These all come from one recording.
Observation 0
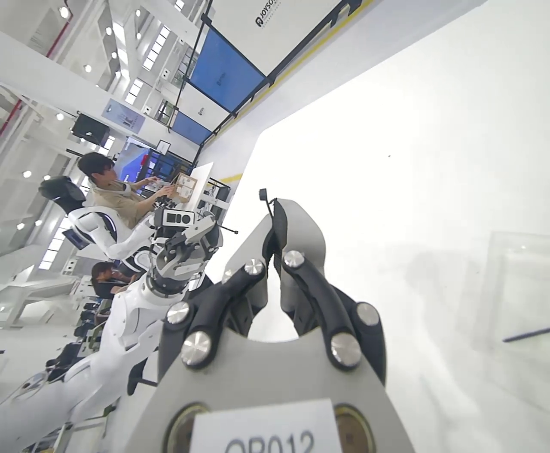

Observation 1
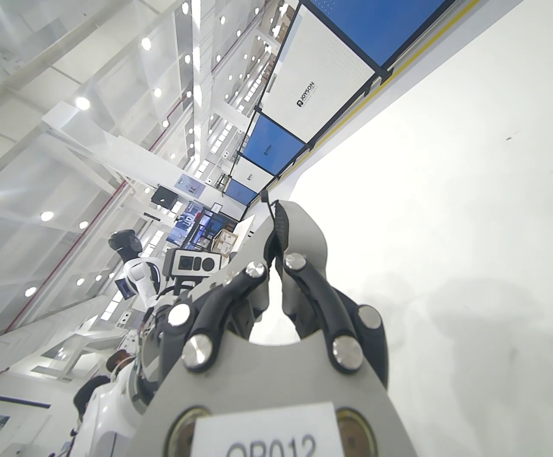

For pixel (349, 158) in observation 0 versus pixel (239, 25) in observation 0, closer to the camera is pixel (349, 158) in observation 0.
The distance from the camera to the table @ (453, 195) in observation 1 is 0.20 m.
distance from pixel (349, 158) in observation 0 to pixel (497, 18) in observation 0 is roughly 0.25 m
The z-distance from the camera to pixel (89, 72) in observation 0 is 3.95 m.
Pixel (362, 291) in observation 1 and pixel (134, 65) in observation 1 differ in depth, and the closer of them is pixel (362, 291) in observation 1.
